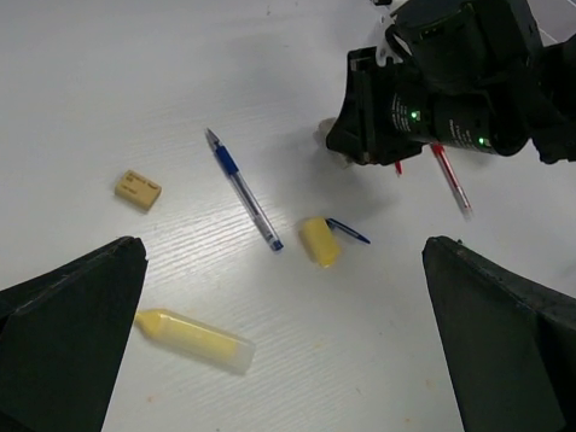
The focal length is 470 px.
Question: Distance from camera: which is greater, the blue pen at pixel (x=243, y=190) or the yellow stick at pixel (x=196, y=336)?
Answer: blue pen

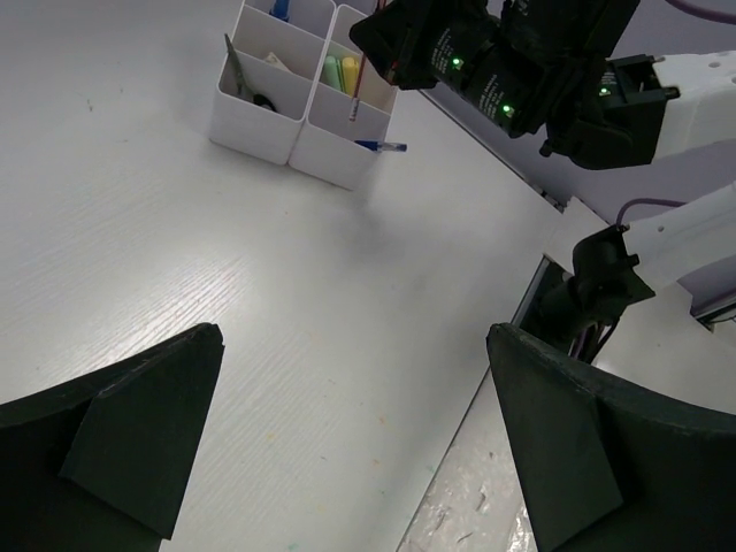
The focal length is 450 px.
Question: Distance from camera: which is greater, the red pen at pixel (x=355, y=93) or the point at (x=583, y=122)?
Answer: red pen at pixel (x=355, y=93)

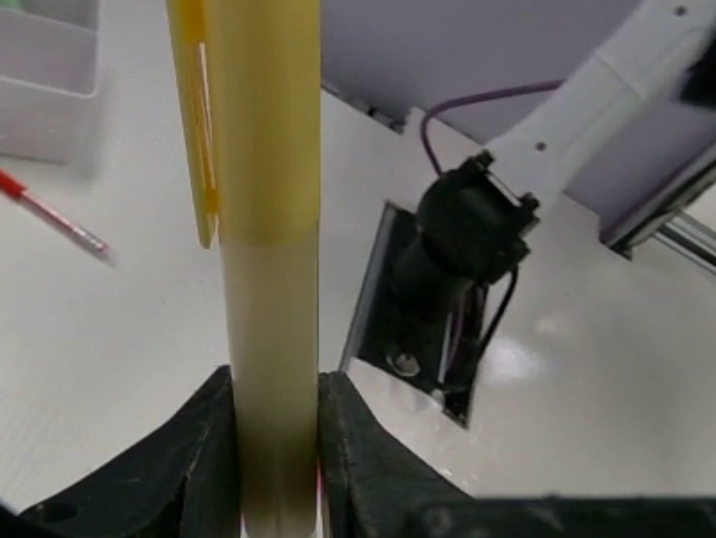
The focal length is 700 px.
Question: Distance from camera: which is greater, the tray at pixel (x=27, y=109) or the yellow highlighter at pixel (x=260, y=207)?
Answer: tray

